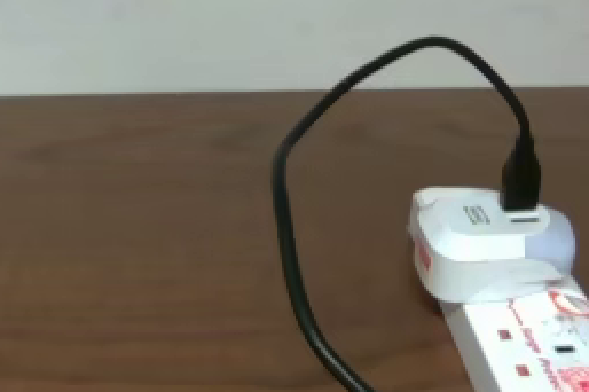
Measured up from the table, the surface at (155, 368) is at zero inches.
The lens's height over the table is nine inches.
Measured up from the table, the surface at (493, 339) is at one inch.
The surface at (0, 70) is one inch above the table.
